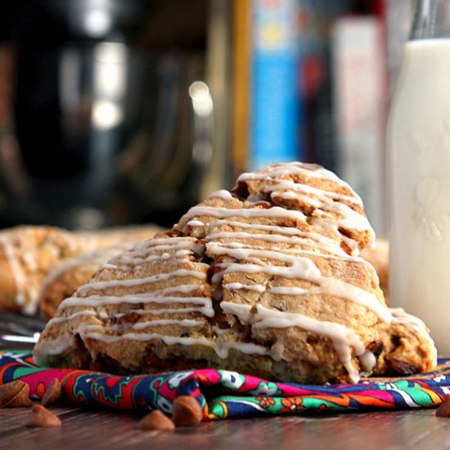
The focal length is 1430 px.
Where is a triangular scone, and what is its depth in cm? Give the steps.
Position in the image: (247, 290)
Edges: (51, 320), (375, 277)
Apparent span = sqrt((375 - 51)**2 + (320 - 277)**2) = 327 px
Actual span ~ 9.2 cm
Depth = focal length * actual span / apparent span = 1430 * 9.2 / 327 = 40.2 cm
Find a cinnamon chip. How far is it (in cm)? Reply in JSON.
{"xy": [42, 417], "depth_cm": 36.1}
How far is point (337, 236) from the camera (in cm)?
41.3
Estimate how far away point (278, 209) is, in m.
0.414
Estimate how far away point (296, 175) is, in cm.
42.9
